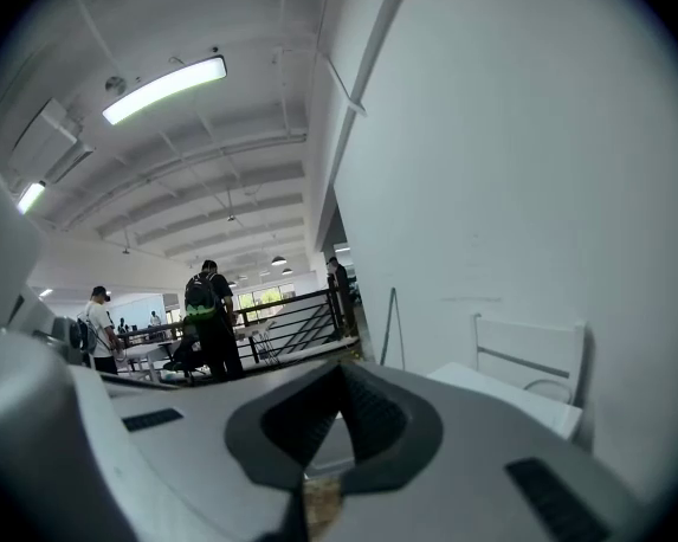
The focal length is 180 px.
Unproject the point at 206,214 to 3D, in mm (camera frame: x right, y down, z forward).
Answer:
(-3326, -1406, 3790)

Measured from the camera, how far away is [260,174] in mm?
3177

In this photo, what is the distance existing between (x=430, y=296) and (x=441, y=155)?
543mm

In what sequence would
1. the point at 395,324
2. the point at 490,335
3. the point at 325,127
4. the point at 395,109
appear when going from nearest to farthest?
the point at 490,335 → the point at 395,109 → the point at 395,324 → the point at 325,127

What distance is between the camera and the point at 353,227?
152.1 cm

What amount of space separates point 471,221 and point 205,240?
5892 mm

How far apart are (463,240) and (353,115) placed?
106.8 cm

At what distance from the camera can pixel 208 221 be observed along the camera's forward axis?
3.883 meters

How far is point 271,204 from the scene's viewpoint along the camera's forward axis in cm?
419.8

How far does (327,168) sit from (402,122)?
127.0 cm

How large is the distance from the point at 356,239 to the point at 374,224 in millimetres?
397

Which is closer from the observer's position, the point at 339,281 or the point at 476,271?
the point at 476,271

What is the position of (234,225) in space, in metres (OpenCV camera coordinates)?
(-2.854, -1.246, 4.432)

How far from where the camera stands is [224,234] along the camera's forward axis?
4.531 metres

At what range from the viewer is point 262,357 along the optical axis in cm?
264.2

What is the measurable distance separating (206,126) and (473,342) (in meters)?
3.179

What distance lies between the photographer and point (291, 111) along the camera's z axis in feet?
6.350

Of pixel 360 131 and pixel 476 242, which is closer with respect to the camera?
pixel 476 242

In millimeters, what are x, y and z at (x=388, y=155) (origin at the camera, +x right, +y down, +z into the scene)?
(239, -557, 757)

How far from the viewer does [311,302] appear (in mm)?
3146

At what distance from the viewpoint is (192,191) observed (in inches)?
110.96

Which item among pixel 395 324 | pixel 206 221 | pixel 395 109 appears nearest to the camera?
pixel 395 109

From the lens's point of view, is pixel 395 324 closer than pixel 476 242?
No
